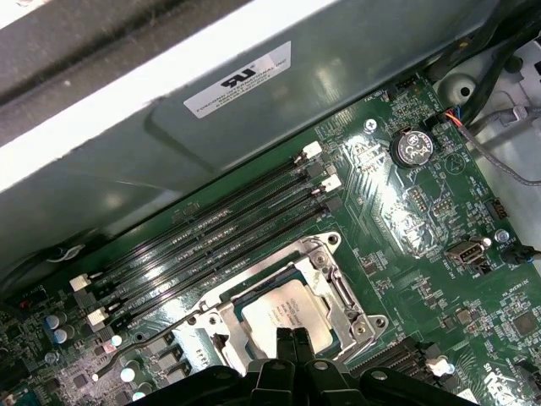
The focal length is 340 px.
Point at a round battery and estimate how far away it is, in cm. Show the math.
Pixel: (412, 148)
Endpoints: (390, 149), (433, 149)
Apparent size = 433 - 390 = 43 px
Actual size ≈ 2.3 cm
Depth = focal length * actual size / apparent size = 340 * 2.3 / 43 = 18.2 cm
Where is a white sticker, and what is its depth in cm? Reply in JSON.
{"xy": [238, 80], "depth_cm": 8.5}
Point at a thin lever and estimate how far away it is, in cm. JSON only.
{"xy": [139, 345], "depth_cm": 19.2}
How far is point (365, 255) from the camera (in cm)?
19.4
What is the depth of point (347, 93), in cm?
17.6
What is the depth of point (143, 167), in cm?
11.3
